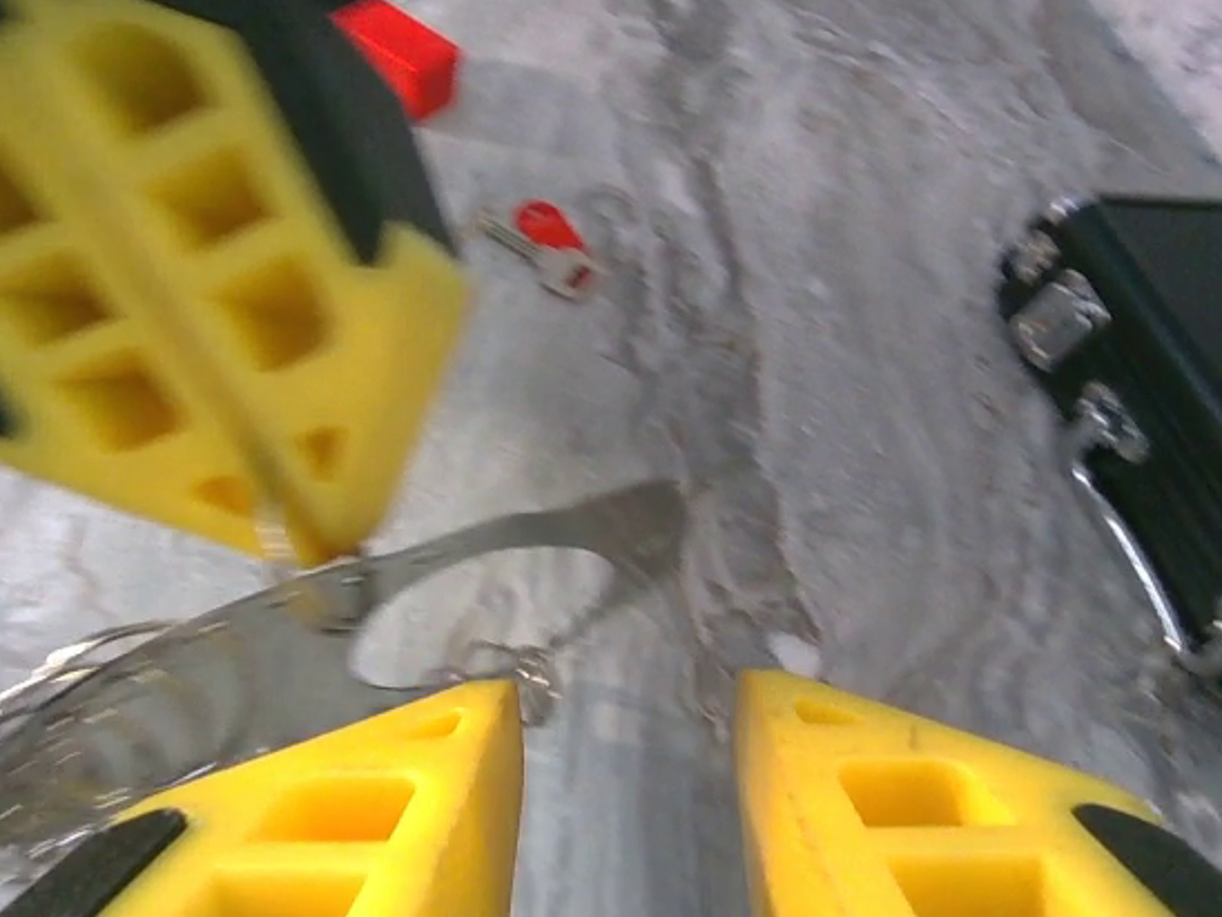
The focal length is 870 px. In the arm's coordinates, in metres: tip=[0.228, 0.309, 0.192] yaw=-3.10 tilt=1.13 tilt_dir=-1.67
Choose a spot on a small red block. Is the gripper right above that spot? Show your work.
Small red block: at (400, 52)
Spot straight below the gripper: below the image
Offset right in the image ≈ -0.059 m
Offset up in the image ≈ 0.317 m
Image right, in the arm's axes = (cos(yaw), sin(yaw)) = (cos(-3.10), sin(-3.10)) = (-0.999, -0.042)
Image up, in the arm's axes = (-sin(yaw), cos(yaw)) = (0.042, -0.999)
Move = offset right × image right + offset up × image up = -0.059 × (-0.999, -0.042) + 0.317 × (0.042, -0.999) = (0.072, -0.314) m
New position = tip + move = (0.228, 0.309) + (0.072, -0.314) = (0.300, -0.005) m
Length of the move = √(0.072² + (-0.314)²) = 0.322 m
Lined up (within 0.02 m)? 0.322 ≥ 0.02, so no
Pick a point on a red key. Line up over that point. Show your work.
Red key: at (554, 235)
Spot straight below the gripper: below the image
Offset right in the image ≈ 0.018 m
Offset up in the image ≈ 0.252 m
Image right, in the arm's axes = (cos(yaw), sin(yaw)) = (cos(-3.10), sin(-3.10)) = (-0.999, -0.042)
Image up, in the arm's axes = (-sin(yaw), cos(yaw)) = (0.042, -0.999)
Move = offset right × image right + offset up × image up = 0.018 × (-0.999, -0.042) + 0.252 × (0.042, -0.999) = (-0.007, -0.253) m
New position = tip + move = (0.228, 0.309) + (-0.007, -0.253) = (0.221, 0.056) m
Length of the move = √((-0.007)² + (-0.253)²) = 0.253 m
Already lined up (within 0.02 m)? 0.253 ≥ 0.02, so no
